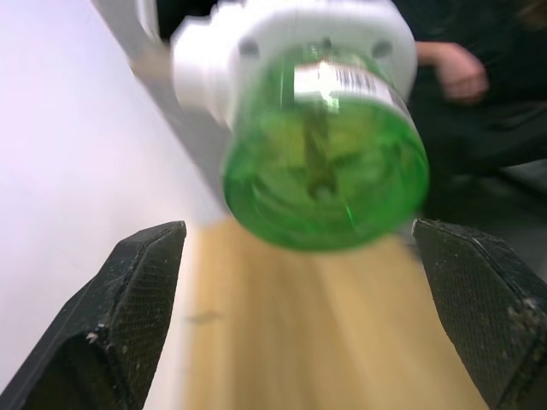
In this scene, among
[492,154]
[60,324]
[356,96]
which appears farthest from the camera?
[492,154]

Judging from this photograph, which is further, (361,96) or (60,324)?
(361,96)

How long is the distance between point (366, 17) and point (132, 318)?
10.2 centimetres

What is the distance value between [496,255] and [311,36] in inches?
3.01

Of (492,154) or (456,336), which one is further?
(492,154)

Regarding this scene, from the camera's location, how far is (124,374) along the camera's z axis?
6.3 centimetres

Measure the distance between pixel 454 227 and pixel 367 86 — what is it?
0.041m

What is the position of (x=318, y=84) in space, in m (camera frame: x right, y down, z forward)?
(0.011, -0.028, 0.082)

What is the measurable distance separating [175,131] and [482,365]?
0.734 metres

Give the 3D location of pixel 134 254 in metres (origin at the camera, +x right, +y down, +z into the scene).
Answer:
(-0.029, 0.011, 0.073)

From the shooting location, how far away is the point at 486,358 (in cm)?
7.0

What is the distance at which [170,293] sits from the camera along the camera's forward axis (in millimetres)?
87

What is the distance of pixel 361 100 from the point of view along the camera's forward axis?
8.1 cm

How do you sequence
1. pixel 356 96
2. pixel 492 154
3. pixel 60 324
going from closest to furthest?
pixel 60 324 → pixel 356 96 → pixel 492 154

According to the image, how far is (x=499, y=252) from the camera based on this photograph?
0.071 meters

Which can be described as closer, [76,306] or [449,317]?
[76,306]

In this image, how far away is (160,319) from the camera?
79 millimetres

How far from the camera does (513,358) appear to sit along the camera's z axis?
0.062 metres

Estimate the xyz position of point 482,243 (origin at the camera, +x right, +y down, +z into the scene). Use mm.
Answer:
(46, 9, 74)

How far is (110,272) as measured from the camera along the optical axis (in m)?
0.069

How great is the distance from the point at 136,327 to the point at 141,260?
0.53 inches

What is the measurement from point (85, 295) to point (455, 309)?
0.082m

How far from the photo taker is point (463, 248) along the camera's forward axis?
3.01 inches
